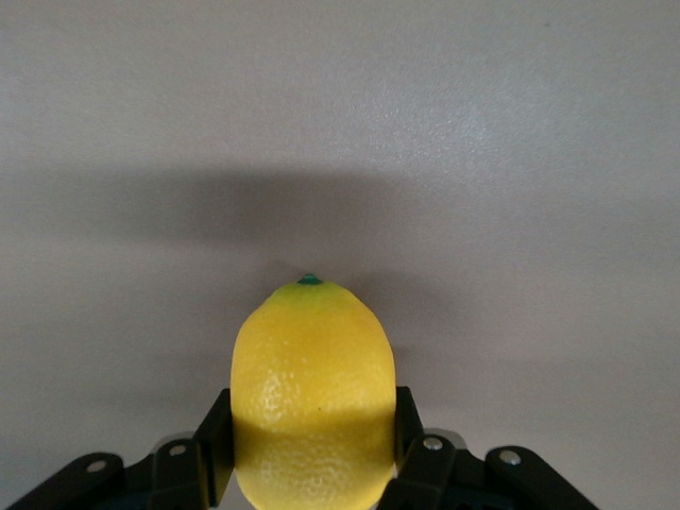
Input: Find the depth of the surface at 284,72. No need to be exact.
Output: 166 mm
Input: For this image, determine the depth of the lemon seen at 312,392. No need to be exact.
Output: 126 mm
Input: What is the distance between the camera and the surface at 258,261? No need to be exact.
Output: 184 mm
Input: Find the distance between the surface at 458,225 and the camera. No need to be exact.
Output: 178 mm
Input: Would the surface at 231,111 be more than 400 mm from the camera in this shot? Return a boolean.
Output: false
Input: Where along the depth axis is the surface at 122,45, counting from the camera? No need to be exact.
Output: 166 mm
Input: What's the depth to the surface at 142,112? No need to be exact.
Output: 171 mm
Input: Please report the distance between the lens and the surface at 499,298. No need to be exact.
Output: 184 mm
